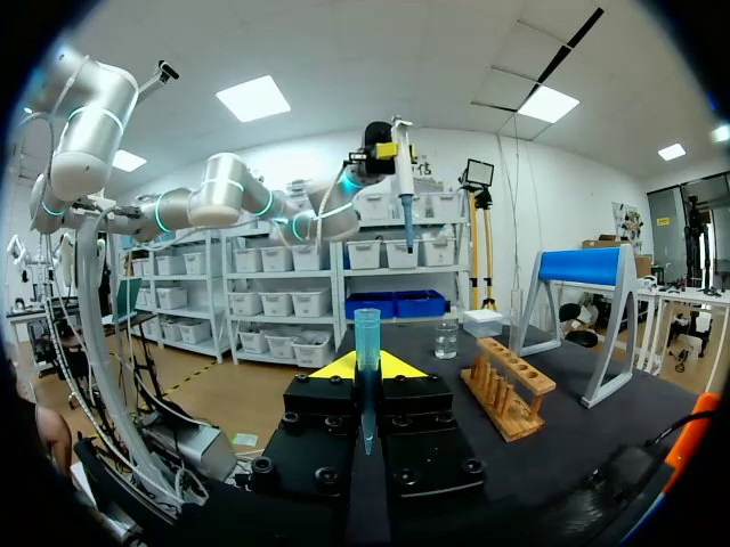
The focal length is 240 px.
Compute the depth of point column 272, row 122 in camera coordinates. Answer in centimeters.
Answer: roughly 223 centimeters
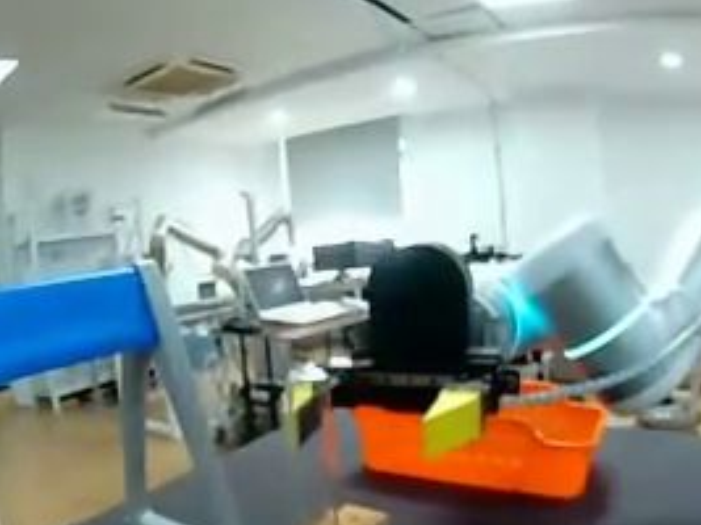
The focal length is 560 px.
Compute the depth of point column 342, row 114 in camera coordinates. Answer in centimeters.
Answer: roughly 577 centimeters
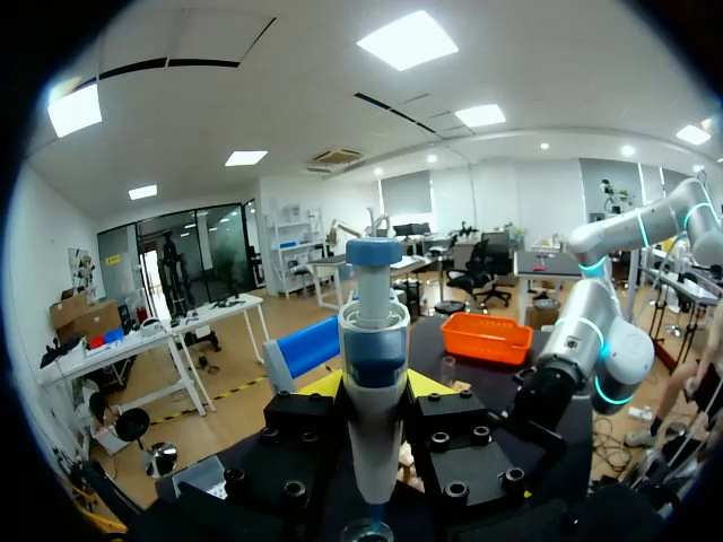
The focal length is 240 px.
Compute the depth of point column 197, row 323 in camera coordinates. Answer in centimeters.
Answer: roughly 132 centimeters
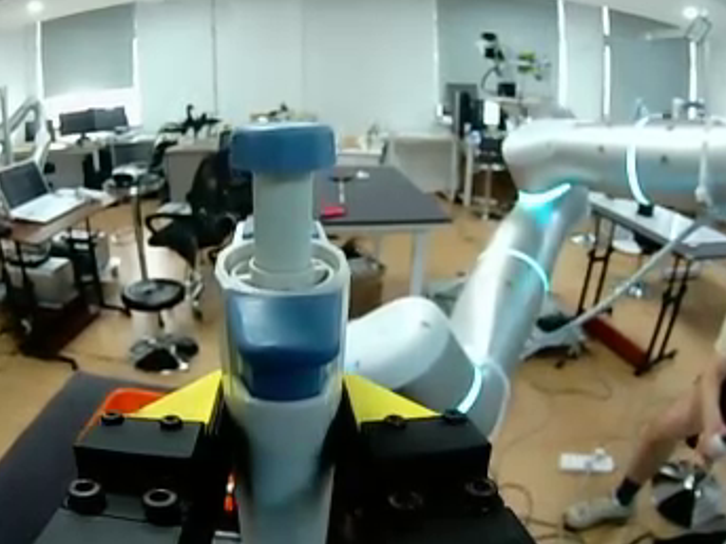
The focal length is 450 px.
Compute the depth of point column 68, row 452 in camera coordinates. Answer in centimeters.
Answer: roughly 57 centimeters
